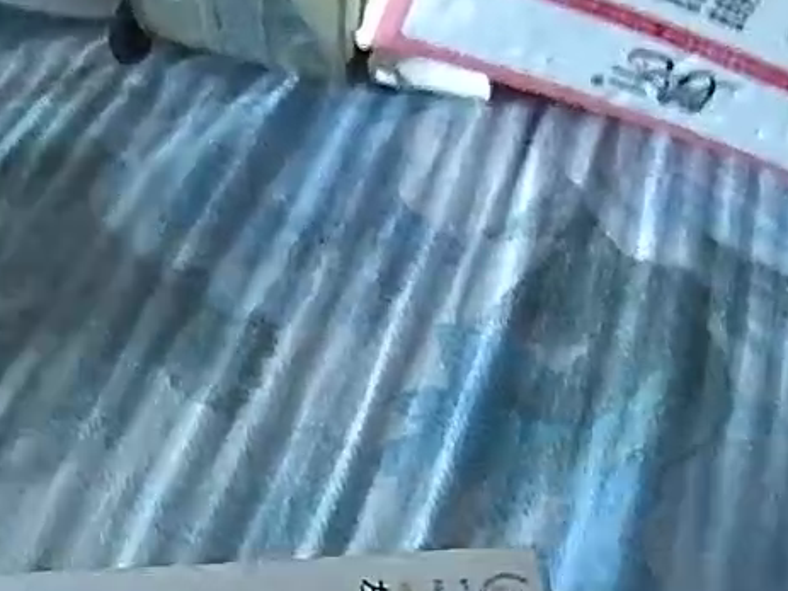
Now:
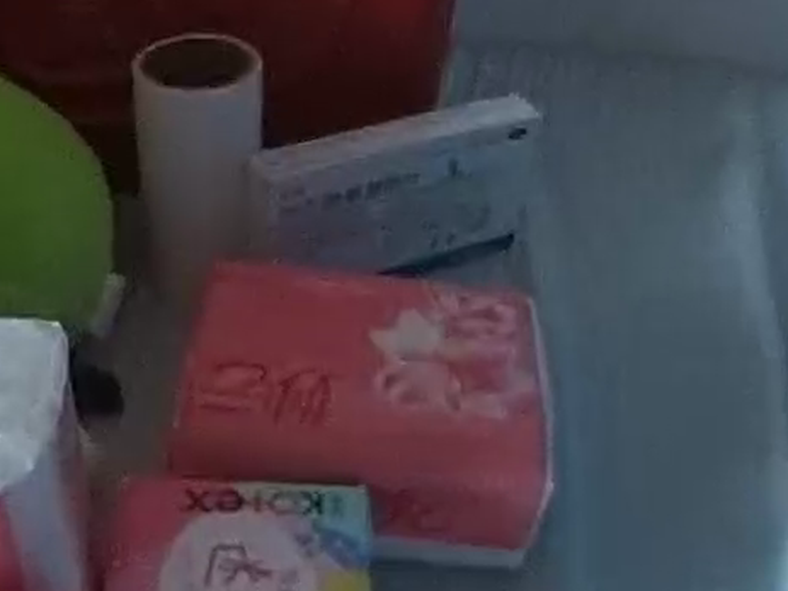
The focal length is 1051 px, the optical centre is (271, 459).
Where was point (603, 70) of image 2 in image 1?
out of view
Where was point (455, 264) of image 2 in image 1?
out of view
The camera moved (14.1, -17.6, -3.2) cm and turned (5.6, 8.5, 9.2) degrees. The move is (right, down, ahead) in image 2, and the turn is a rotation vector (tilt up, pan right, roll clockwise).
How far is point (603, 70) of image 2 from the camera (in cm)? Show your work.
Match in image 1: out of view, so can't triangulate
Depth by eye ≈ 54.1 cm
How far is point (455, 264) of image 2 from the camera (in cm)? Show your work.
Match in image 1: out of view, so can't triangulate
Depth by eye ≈ 42.8 cm
